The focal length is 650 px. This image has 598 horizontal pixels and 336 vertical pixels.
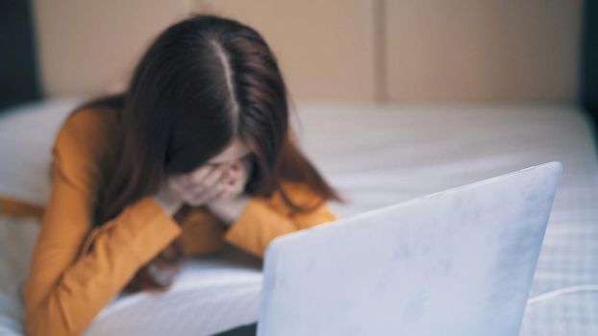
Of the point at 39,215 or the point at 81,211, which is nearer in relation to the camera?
the point at 81,211

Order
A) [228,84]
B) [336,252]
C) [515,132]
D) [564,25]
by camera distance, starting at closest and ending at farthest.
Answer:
[336,252] < [228,84] < [515,132] < [564,25]

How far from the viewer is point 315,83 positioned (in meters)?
1.94

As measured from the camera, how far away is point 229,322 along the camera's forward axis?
0.73 metres

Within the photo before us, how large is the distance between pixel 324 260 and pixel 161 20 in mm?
1719

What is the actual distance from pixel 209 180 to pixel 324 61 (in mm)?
1209

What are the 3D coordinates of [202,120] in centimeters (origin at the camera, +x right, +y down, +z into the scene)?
(-11, -5, 71)

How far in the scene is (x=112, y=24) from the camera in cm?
207

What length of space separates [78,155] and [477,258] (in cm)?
57

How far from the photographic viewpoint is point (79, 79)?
2148mm

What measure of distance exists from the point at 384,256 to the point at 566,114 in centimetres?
125

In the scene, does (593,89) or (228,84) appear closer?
(228,84)

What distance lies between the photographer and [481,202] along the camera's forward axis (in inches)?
18.0

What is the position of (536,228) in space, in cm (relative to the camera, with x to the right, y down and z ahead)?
(19, 5, 51)

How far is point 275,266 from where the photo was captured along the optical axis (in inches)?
14.8

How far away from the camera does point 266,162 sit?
80 centimetres

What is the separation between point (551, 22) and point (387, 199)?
2.91 feet

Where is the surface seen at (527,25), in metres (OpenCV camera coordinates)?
(0.58, -0.37, 1.65)

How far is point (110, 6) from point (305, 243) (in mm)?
1867

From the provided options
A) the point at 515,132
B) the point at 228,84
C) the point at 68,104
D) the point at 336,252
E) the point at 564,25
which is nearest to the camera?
the point at 336,252

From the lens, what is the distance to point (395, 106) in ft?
5.91

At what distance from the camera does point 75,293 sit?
73 centimetres
